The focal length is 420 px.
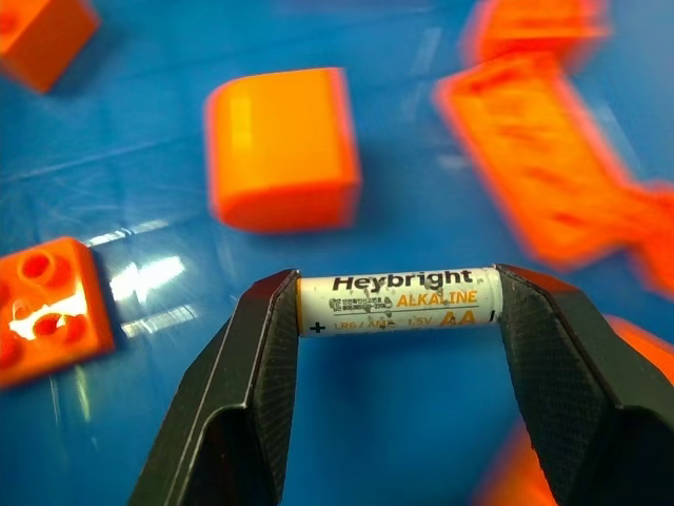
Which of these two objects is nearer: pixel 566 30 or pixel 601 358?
pixel 601 358

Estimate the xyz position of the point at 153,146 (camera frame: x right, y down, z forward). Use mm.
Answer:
(-60, -36, 138)

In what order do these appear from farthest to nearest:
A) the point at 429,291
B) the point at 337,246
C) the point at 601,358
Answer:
1. the point at 337,246
2. the point at 429,291
3. the point at 601,358

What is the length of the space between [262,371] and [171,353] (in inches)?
2.39

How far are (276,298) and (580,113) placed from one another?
0.417ft

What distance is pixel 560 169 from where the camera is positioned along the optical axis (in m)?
0.123

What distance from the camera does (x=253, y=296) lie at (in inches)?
3.26

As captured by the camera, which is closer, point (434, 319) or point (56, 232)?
point (434, 319)

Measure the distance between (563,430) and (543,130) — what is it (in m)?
0.094

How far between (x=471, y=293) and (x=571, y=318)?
1.00 inches

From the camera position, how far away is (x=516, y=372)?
86 millimetres

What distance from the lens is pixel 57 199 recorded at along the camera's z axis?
0.130 metres

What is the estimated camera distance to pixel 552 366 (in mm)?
72

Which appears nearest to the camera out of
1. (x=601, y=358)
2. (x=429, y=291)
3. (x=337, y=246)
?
(x=601, y=358)

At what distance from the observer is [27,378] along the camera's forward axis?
0.353 ft

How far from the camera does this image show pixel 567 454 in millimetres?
66

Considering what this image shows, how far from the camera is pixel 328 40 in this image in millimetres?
153

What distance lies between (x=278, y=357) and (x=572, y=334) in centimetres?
5.0

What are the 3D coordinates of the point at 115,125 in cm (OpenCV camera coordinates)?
(-7.4, -4.3, 14.1)

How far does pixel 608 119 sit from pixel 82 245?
176 millimetres

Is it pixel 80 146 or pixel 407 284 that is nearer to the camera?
pixel 407 284

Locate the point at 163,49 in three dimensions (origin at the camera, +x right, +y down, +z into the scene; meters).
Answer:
(-0.062, -0.075, 0.151)

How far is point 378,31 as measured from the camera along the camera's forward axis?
15.5cm
